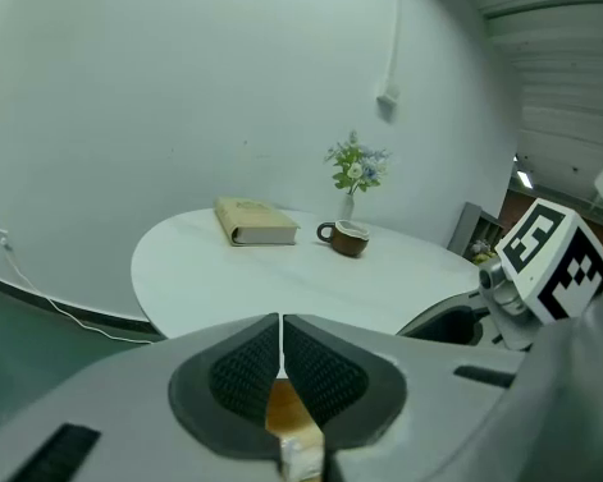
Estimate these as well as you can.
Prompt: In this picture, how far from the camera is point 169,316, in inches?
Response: It's 7.3 inches away.

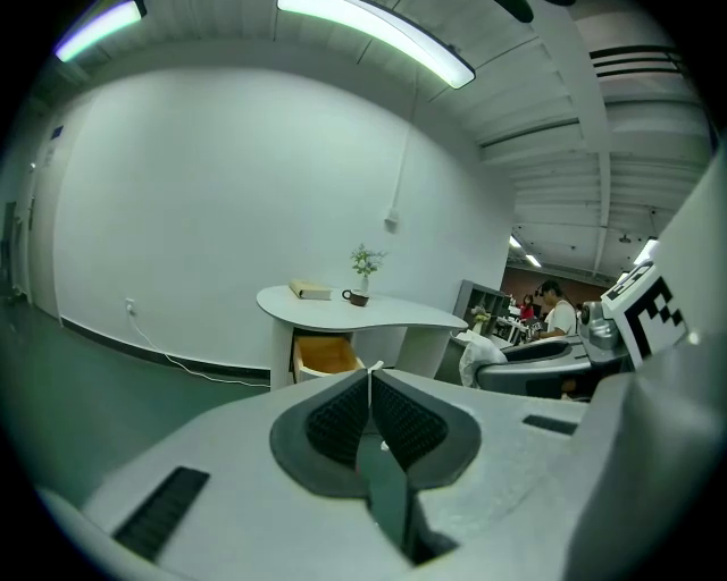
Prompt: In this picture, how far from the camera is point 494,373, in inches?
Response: It's 4.6 inches away.

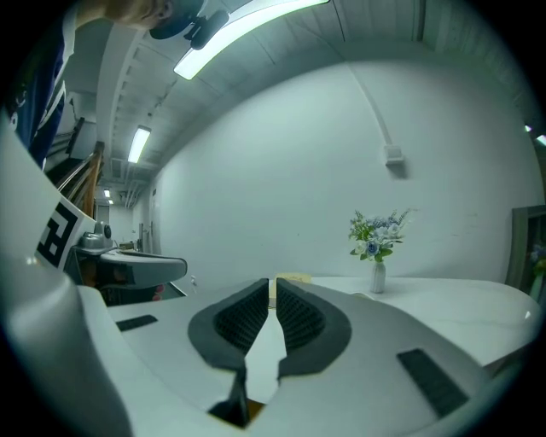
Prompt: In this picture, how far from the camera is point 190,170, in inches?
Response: It's 53.4 inches away.

